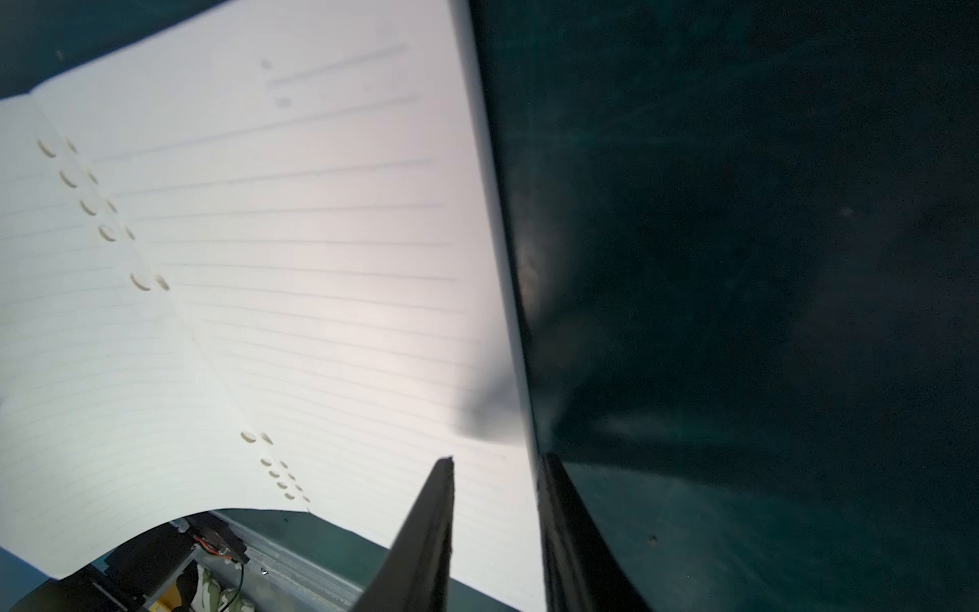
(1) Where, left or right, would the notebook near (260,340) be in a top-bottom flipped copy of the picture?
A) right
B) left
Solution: B
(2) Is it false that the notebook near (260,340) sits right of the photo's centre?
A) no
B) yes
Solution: B
